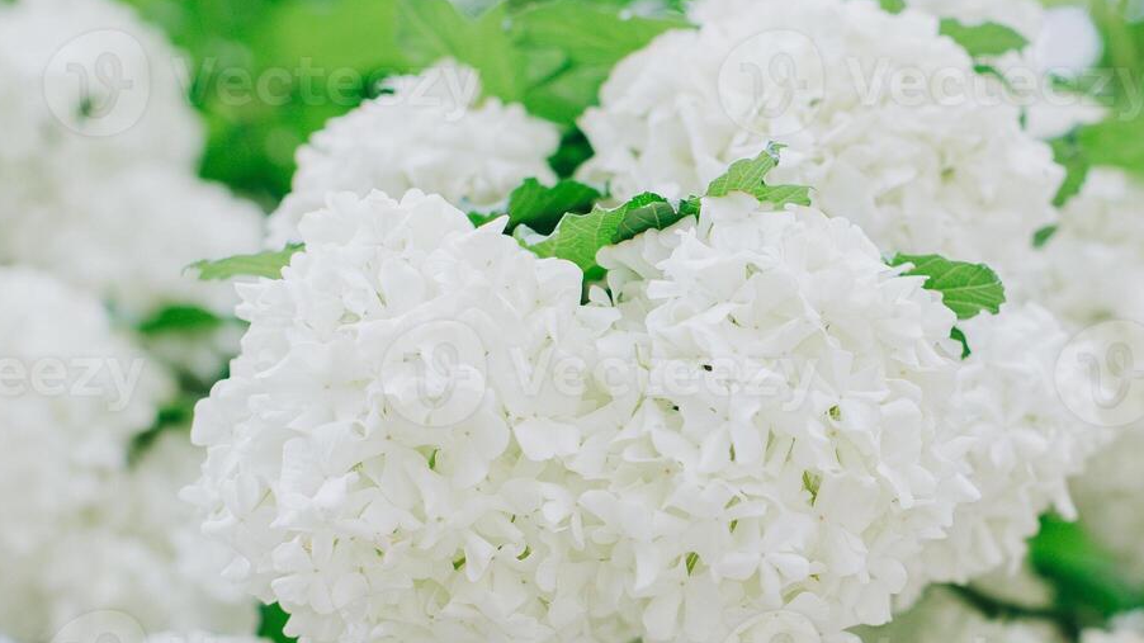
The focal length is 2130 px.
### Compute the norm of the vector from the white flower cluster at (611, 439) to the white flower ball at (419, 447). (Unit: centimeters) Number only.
3.1

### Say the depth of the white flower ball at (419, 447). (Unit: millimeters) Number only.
351

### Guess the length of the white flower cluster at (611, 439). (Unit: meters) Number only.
0.147

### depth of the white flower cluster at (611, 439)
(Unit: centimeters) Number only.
35.3

